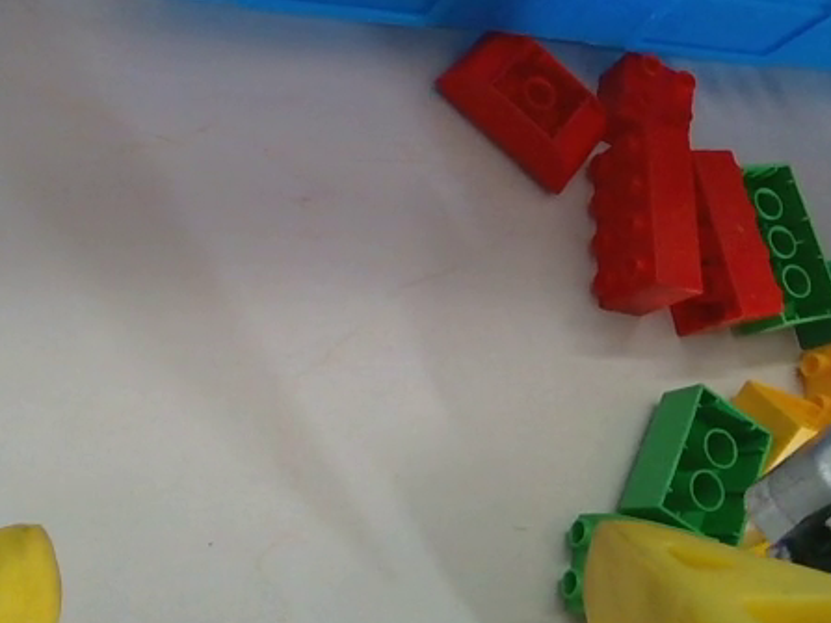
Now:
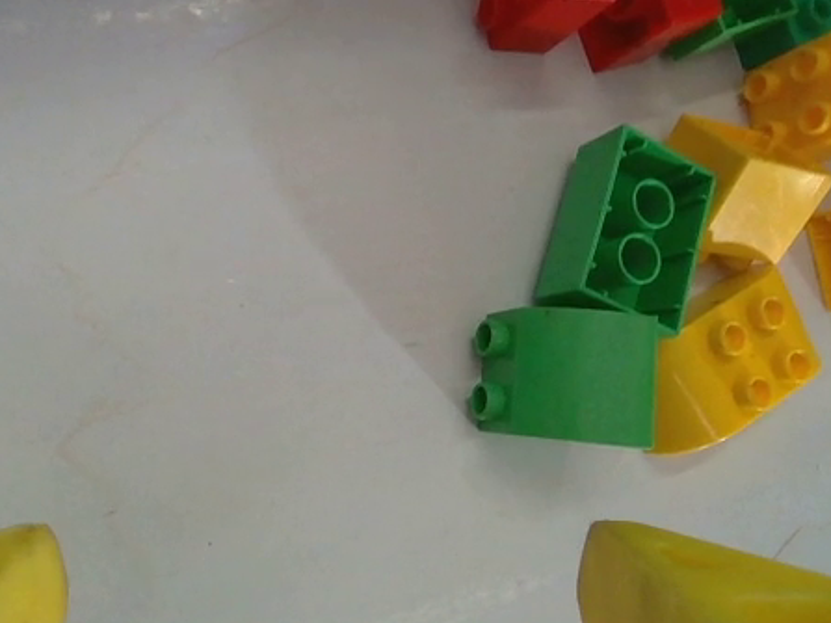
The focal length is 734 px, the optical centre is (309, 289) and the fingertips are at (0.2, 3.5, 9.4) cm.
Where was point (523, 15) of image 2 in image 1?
[629, 292]
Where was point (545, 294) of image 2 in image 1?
[628, 507]
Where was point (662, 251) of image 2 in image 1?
[725, 487]
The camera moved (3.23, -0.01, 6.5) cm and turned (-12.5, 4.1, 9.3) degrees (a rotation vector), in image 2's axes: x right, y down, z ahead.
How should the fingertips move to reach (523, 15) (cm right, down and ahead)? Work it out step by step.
In image 1: (629, 292)
Lens distortion: small
Corrected for the turn = (629, 292) rotated by (12.5, -4.1, -9.3) degrees = (560, 84)
Shift in y = 84 - 15 = 69 px
Pixels from centre = 84 - 289 = -205 px
Depth = (focal length × move down - pixels from centre × move ahead) / shift = (734 × (-0.01) - (-205) × 6.5) / 69 = (-7.34 - (-1332.5)) / 69 = 1325.16 / 69 = 19.2 cm
Right of the camera = (x - centre x) × depth / focal length = (523 - 309) × 19.2 / 734 = 5.6 cm
Down from the camera = (y - centre y) × depth / focal length = (15 - 289) × 19.2 / 734 = -7.2 cm
Offset = (right, down, depth) - fingertips = (5.6, -7.2, 19.2) - (0.2, 3.5, 9.4) = (5.4, -10.7, 9.8) cm
Between the fingers? no
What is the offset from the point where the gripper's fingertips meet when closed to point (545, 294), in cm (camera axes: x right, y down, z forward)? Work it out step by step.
In image 1: (628, 507)
Lens distortion: small, but the point shifts too little to triangulate reliably
Depth by eye ≈ 19.1 cm
Right of the camera = (x - centre x) × depth / focal length = (545 - 309) × 19.1 / 734 = 6.1 cm
Down from the camera = (y - centre y) × depth / focal length = (294 - 289) × 19.1 / 734 = 0.1 cm
Offset = (right, down, depth) - fingertips = (6.1, 0.1, 19.1) - (0.2, 3.5, 9.4) = (5.9, -3.4, 9.7) cm
Between the fingers? no
